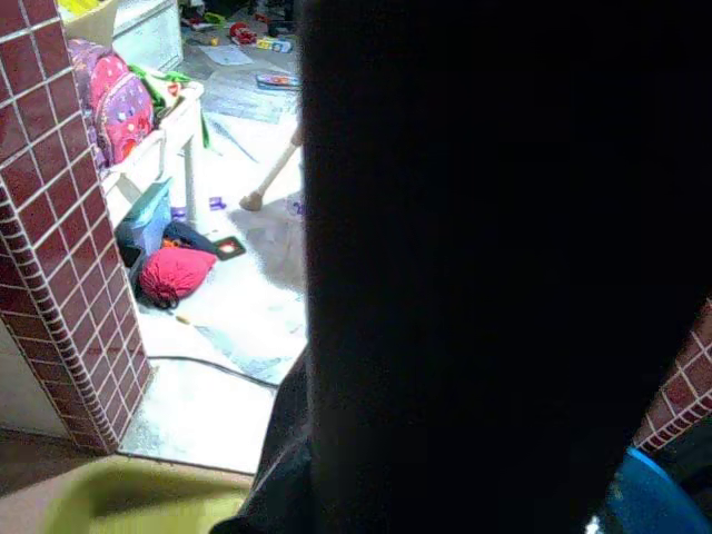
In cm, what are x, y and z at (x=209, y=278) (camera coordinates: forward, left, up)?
(115.2, 37.5, -5.0)

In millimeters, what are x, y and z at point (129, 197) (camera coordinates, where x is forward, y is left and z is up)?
(798, 402, 109)

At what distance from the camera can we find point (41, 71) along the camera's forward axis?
46.6cm

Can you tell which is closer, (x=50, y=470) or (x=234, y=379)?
(x=50, y=470)

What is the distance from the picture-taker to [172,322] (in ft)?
3.399

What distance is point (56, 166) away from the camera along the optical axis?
0.515 meters

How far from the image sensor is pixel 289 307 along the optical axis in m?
1.125

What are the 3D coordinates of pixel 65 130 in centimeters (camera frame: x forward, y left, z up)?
(52.1, 33.6, 14.8)

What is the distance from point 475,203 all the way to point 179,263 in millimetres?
1120

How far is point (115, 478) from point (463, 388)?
3.015 ft

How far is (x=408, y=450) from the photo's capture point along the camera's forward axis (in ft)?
0.217

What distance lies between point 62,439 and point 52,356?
0.997 feet

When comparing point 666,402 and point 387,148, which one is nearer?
point 387,148

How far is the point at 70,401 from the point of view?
691mm

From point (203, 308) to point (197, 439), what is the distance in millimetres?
327

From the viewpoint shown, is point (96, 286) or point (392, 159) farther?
point (96, 286)

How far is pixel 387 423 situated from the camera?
65mm

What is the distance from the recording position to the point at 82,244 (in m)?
0.598

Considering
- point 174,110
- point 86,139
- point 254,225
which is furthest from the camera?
point 254,225

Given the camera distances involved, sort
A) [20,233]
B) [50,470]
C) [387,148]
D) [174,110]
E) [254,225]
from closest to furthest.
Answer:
1. [387,148]
2. [20,233]
3. [50,470]
4. [174,110]
5. [254,225]

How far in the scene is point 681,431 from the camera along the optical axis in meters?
0.675

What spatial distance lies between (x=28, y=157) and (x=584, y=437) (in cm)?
56.4

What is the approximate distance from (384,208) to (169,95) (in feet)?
3.402
